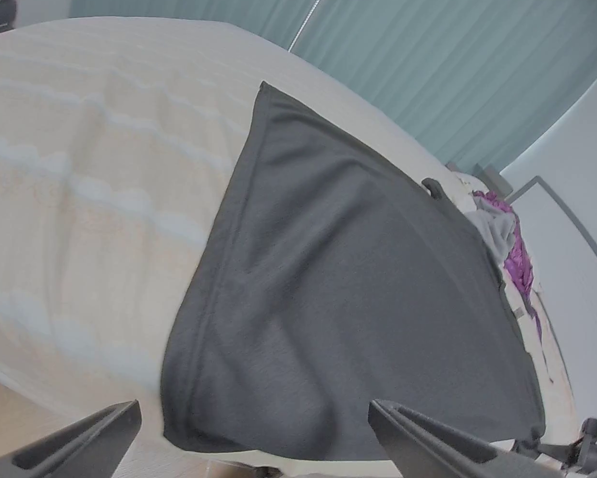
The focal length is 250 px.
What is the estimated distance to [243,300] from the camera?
116 millimetres

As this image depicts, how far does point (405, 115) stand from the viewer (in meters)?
1.605

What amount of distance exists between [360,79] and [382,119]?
2.491 ft

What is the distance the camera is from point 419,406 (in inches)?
6.05

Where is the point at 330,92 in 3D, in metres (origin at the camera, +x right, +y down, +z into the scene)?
(0.101, -0.424, 0.691)

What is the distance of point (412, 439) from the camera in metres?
0.058

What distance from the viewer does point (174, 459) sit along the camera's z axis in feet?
0.987

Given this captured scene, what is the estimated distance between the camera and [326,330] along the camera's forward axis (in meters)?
0.141

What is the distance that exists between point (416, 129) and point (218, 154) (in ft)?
6.078

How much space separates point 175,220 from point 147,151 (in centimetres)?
6.3

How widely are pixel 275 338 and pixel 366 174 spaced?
257mm

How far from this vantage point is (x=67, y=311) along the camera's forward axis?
2.85 inches

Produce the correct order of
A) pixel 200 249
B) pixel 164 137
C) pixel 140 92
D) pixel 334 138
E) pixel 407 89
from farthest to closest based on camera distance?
pixel 407 89 > pixel 334 138 > pixel 140 92 > pixel 164 137 > pixel 200 249

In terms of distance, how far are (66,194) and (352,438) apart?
0.207 meters

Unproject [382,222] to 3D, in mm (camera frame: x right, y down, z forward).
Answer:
(87, -18, 258)

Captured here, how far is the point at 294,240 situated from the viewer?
0.535ft

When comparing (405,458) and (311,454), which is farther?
(311,454)

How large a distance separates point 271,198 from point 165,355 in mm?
124

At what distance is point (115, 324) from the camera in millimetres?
81

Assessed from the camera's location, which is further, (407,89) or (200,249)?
(407,89)

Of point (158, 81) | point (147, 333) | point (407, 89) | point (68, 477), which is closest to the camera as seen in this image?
point (68, 477)

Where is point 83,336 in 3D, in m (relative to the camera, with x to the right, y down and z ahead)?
(-0.087, 0.037, 0.073)

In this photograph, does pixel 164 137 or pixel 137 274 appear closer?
pixel 137 274
